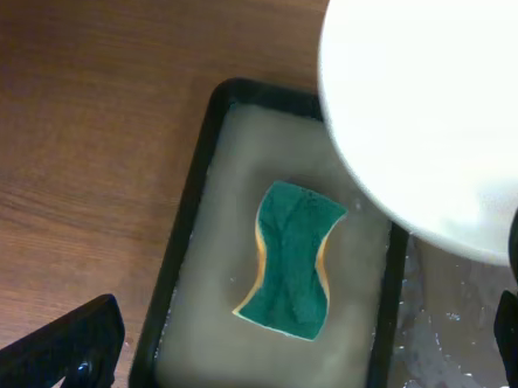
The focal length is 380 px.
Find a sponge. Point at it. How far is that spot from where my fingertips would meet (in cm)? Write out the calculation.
Where the fingertips would meet: at (308, 313), depth: about 9.5 cm
Sponge: at (283, 305), depth: about 29.3 cm
Ahead = object depth - fingertip depth = 29.3 - 9.5 = 19.8 cm
Right of the fingertips: about -2.1 cm
Down from the fingertips: about 6.4 cm
Distance = sqrt(ahead^2 + right^2 + down^2) = sqrt(19.8^2 + (-2.1)^2 + 6.4^2) = 20.9 cm
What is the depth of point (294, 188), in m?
0.315
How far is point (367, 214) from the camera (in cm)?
35.0
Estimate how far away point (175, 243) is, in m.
0.313
